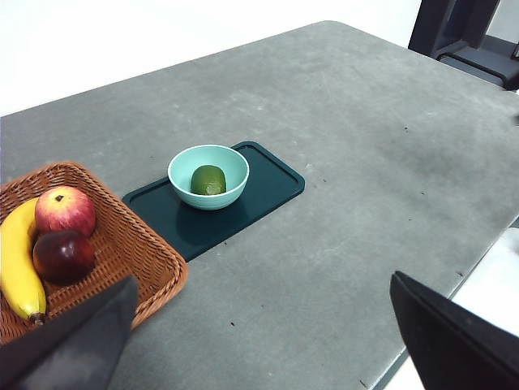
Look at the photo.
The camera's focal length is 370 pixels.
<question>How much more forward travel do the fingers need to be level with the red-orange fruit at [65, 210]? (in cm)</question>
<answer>31.6 cm forward.</answer>
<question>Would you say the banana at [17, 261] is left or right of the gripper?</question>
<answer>Left, I think.</answer>
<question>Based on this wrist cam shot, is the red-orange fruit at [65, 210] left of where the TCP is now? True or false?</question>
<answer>True.</answer>
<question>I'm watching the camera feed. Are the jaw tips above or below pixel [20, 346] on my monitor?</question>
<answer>The jaw tips appear above pixel [20, 346] in the photo.</answer>
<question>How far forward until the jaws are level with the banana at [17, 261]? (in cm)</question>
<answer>Still 27.0 cm.</answer>
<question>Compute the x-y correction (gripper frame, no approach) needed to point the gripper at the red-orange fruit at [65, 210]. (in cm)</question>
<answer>Move 24.8 cm left and 10.6 cm down.</answer>
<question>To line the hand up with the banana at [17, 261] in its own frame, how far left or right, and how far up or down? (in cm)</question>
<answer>Shift 28.8 cm left and 15.0 cm down.</answer>
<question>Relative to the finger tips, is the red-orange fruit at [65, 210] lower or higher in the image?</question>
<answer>In the image, the red-orange fruit at [65, 210] appears higher than the finger tips.</answer>
